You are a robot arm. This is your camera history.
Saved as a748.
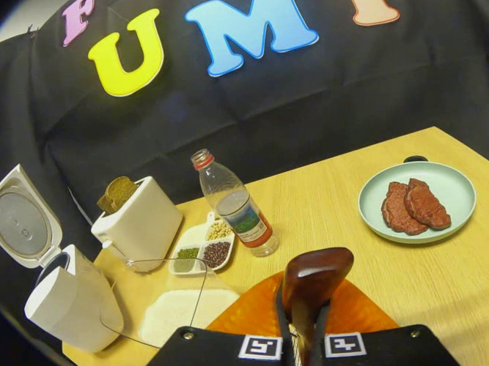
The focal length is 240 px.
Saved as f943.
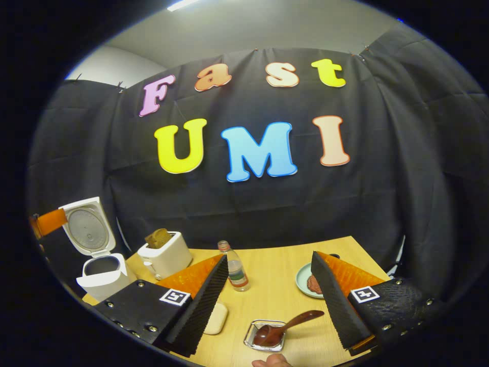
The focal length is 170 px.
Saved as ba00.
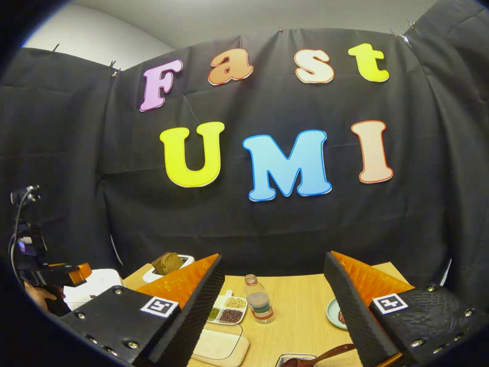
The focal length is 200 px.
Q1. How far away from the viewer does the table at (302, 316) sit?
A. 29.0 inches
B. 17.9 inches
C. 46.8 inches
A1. B.

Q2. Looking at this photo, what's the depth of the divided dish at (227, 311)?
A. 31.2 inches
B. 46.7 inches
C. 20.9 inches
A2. C.

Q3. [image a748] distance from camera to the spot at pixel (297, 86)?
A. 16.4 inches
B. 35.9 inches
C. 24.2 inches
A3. C.

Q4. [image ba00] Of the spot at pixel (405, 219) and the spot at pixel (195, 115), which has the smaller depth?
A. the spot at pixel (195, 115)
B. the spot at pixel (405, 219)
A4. B.

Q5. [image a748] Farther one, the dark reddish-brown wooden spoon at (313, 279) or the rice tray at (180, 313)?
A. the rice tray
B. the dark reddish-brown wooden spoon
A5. A.

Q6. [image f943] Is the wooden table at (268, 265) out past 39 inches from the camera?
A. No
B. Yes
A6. A.

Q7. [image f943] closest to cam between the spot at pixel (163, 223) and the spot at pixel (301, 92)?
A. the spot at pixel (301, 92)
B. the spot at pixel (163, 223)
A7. A.

